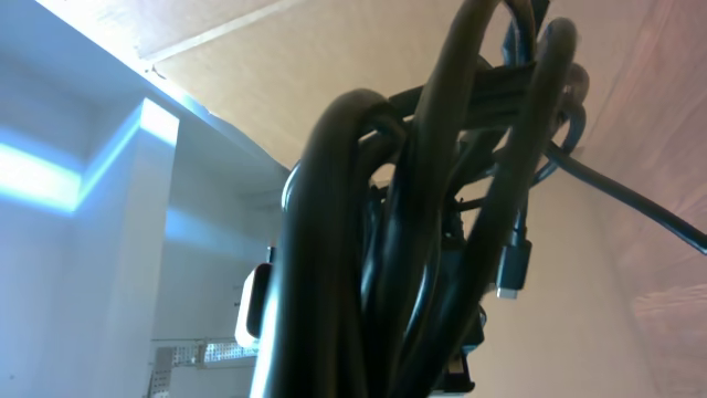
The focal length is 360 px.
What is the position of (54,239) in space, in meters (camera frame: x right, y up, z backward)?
(-2.036, -0.292, -2.445)

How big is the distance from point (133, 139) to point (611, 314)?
3.00m

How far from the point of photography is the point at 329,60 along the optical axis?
0.61m

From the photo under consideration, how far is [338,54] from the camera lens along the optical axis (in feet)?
1.95

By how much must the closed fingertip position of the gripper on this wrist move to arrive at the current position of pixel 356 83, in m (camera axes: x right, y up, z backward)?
(0.010, 0.242, -0.561)

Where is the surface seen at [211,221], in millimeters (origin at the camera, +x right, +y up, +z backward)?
(-1445, -257, -3721)

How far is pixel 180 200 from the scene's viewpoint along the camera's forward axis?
3.40 m

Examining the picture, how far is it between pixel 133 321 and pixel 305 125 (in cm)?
234.5

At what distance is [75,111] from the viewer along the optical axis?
270.6 cm

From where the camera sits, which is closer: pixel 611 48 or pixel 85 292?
pixel 611 48

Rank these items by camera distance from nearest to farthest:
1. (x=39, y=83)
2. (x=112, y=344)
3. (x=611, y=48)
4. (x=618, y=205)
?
1. (x=611, y=48)
2. (x=618, y=205)
3. (x=112, y=344)
4. (x=39, y=83)

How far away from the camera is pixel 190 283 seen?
3364 mm

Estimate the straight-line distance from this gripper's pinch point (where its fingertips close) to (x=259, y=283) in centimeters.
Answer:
12.7

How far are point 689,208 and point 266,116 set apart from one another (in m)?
0.74

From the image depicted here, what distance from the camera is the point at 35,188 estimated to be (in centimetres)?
239.3

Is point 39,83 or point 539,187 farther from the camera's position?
point 39,83

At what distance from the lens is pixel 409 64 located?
0.61 metres

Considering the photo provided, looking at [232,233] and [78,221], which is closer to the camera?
[78,221]

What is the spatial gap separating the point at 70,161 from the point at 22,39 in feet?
2.70

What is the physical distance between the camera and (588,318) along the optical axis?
2.871 ft

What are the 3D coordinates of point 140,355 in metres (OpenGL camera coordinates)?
(-1.431, -1.080, -2.426)

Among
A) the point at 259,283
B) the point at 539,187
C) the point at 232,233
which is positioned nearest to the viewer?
the point at 259,283

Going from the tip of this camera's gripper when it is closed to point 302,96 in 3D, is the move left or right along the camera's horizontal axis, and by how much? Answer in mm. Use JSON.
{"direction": "left", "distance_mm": 94}

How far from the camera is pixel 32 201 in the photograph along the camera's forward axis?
2.36 meters

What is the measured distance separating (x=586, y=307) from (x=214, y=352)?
3.50 metres

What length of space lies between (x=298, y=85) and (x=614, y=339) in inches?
36.20

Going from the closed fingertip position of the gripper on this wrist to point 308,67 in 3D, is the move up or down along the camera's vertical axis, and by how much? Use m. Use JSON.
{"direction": "up", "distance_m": 0.259}
